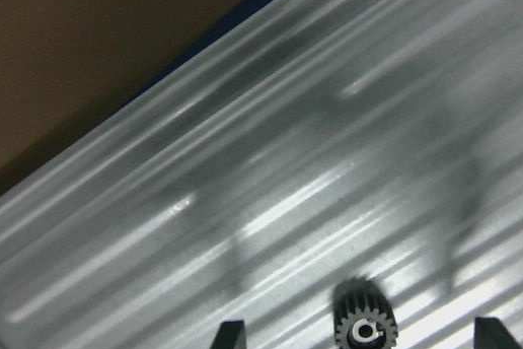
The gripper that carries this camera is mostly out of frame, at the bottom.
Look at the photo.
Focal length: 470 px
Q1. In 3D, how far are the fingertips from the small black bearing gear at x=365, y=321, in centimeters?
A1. approx 0.6 centimeters

